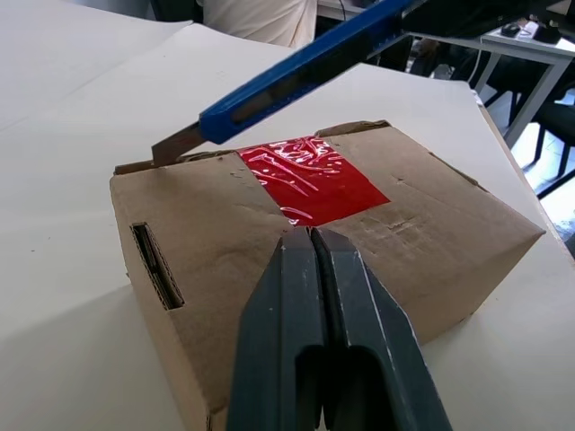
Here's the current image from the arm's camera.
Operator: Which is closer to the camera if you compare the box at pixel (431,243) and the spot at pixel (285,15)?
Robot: The box at pixel (431,243).
